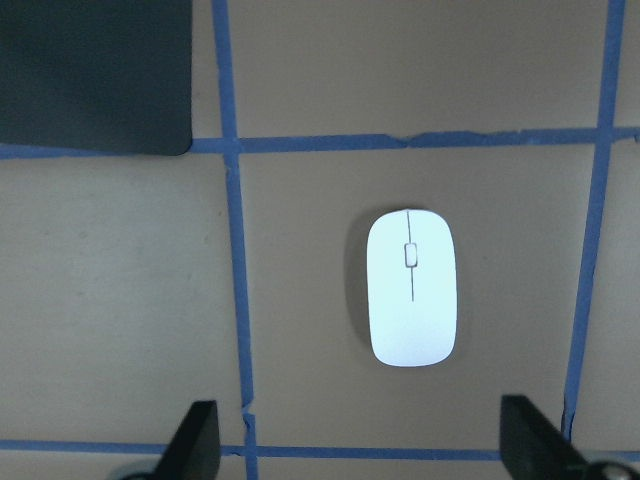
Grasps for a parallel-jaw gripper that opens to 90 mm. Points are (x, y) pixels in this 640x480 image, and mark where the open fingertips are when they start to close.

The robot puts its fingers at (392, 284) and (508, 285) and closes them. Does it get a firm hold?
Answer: No

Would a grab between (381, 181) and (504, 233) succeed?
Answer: No

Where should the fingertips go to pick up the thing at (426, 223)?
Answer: [[353, 291], [468, 285]]

